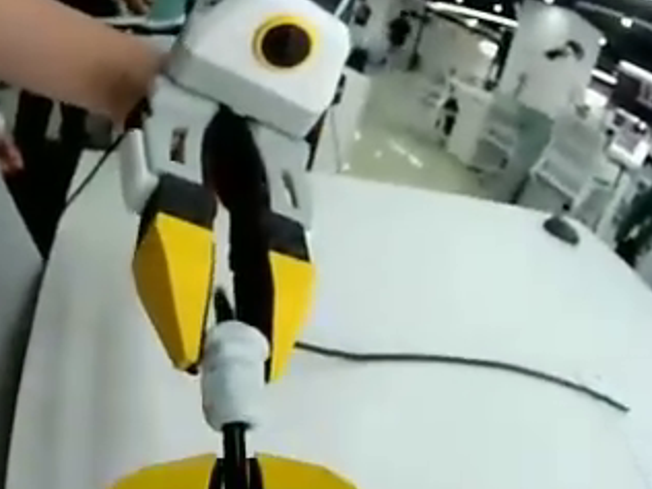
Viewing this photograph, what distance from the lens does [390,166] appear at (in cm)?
349.8

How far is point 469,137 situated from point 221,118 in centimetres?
425.5

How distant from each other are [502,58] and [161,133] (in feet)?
19.610

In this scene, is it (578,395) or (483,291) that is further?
(483,291)

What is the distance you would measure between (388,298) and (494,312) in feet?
0.508

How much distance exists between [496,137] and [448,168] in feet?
1.820

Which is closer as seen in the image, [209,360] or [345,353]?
[209,360]

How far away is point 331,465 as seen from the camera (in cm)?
27.3

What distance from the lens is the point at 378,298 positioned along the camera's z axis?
1.531ft

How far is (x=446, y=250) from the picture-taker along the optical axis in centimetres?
62.2

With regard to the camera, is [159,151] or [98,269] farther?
[98,269]

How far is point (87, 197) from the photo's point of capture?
456 millimetres

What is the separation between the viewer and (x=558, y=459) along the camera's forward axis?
0.336 m

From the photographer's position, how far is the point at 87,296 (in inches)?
12.79

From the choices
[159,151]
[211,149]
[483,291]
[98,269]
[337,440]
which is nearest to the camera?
[159,151]

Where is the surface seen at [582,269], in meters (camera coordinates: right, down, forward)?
(0.527, 0.048, 0.775)

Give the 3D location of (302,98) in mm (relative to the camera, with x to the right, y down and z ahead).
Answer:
(-9, -66, 192)

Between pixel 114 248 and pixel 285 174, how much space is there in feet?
0.885

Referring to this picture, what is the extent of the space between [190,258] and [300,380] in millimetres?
218

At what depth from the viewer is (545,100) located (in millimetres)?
3208

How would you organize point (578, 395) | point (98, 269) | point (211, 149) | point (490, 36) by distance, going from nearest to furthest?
1. point (211, 149)
2. point (98, 269)
3. point (578, 395)
4. point (490, 36)

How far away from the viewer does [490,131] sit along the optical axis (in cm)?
377.7

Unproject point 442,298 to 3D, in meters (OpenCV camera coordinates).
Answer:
(0.141, 0.062, 0.508)
